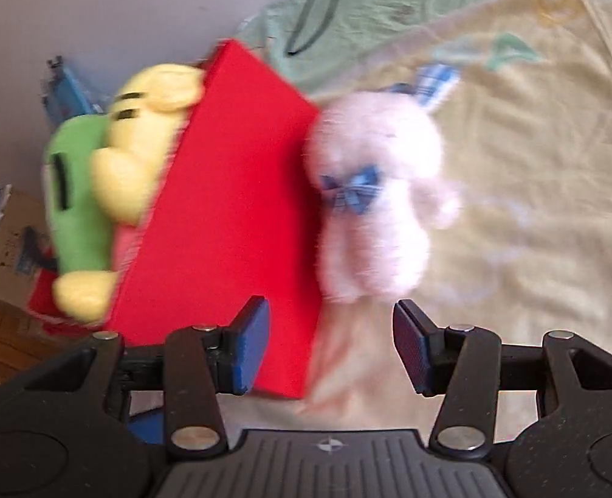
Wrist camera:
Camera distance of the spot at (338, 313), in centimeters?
28.9 centimeters.
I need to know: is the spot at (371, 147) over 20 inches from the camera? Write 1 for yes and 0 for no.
0
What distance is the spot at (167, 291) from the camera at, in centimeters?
22.7 centimeters.
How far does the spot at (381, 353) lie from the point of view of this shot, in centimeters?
25.2 centimeters.
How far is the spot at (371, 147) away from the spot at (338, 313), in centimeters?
10.9 centimeters.
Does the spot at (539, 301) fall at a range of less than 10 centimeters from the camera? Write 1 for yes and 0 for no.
0
